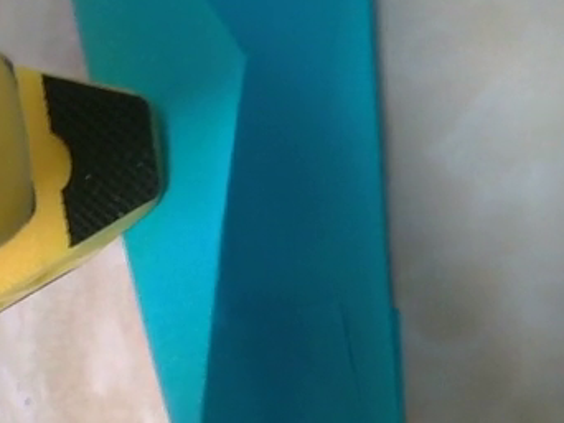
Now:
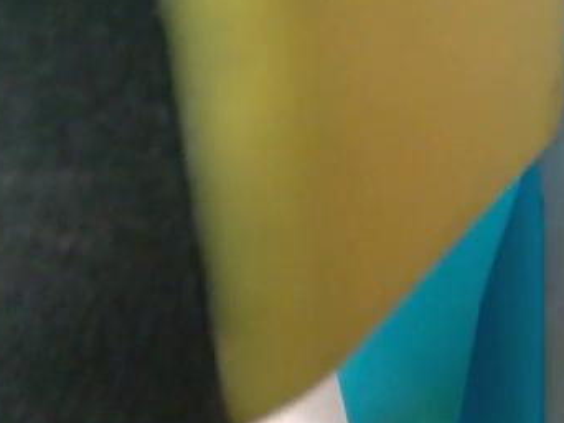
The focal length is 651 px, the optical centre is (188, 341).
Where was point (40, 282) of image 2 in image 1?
out of view
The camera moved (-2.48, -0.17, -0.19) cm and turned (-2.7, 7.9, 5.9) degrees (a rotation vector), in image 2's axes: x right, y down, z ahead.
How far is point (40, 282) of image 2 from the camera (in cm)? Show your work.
In image 1: out of view, so can't triangulate
Depth ≈ 3.0 cm
